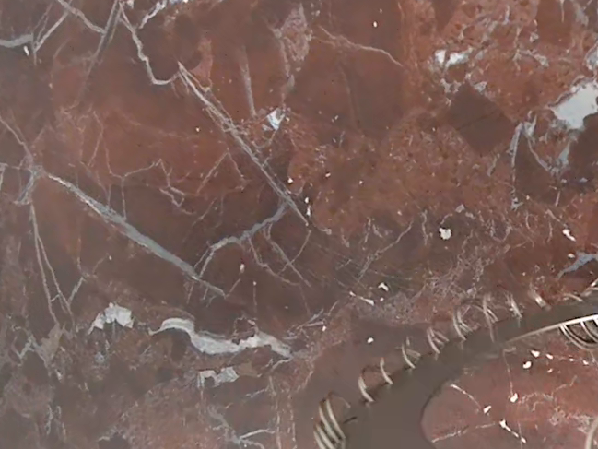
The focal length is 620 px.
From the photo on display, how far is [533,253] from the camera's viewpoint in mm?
237

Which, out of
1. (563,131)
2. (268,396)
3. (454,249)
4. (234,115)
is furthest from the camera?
(234,115)

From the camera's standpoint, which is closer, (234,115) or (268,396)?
(268,396)

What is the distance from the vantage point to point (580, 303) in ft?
0.718

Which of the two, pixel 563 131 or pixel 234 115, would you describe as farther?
pixel 234 115

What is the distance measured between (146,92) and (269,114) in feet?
0.380

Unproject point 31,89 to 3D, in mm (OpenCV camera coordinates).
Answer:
(-183, -92, 553)

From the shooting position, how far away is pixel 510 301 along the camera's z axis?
0.800 ft

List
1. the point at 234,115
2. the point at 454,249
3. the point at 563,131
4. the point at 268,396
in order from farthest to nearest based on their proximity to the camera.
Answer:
the point at 234,115 > the point at 268,396 > the point at 454,249 > the point at 563,131

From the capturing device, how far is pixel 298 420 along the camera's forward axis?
33.7 cm

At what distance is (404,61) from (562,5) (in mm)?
79

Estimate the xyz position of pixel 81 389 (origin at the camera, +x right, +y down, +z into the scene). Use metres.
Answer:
(-0.140, 0.109, 0.497)

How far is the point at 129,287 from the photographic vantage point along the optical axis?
454 millimetres

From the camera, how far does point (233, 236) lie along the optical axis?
0.378 m

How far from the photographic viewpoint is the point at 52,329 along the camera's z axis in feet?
1.731

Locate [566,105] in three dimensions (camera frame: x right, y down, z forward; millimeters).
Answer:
(103, -44, 228)

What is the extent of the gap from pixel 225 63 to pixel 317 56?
0.073 m

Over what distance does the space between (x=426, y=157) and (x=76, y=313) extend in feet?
1.029

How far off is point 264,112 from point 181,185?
0.082m

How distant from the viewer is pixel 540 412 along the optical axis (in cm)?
23.2

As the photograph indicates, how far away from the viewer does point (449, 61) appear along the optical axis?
27.1 centimetres

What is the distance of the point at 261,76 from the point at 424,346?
0.550ft
